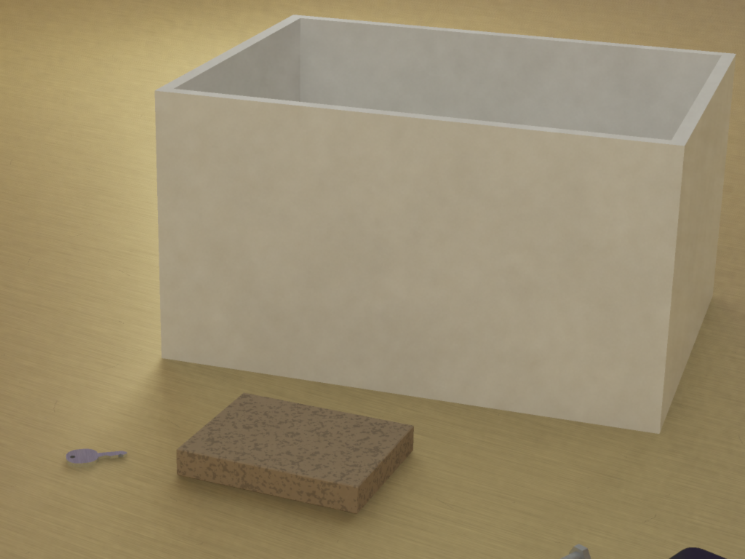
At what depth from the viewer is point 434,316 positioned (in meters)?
1.280

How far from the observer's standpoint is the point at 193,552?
3.543 feet

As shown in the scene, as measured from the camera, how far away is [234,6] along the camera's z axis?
2.659 metres

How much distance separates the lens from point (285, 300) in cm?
131.5

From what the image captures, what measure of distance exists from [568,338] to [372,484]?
20.0cm

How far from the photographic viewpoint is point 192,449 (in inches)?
46.04

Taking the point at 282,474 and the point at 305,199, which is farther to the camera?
the point at 305,199

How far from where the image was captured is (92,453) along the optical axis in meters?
1.199

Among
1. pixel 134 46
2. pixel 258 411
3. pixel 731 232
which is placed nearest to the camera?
pixel 258 411

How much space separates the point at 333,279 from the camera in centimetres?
129.6

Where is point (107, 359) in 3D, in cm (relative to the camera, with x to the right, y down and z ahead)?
(-21.2, 6.4, 136.3)

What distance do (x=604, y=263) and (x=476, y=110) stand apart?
0.337 meters

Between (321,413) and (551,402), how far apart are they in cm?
17.7

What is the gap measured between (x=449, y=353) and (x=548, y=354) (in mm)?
76

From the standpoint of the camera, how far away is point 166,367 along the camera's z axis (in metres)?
1.349

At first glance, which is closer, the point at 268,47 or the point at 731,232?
the point at 268,47

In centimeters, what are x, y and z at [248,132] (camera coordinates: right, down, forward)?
(-9.3, -11.0, 127.7)

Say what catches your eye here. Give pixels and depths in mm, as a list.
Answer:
- box (297, 452): 1168 mm
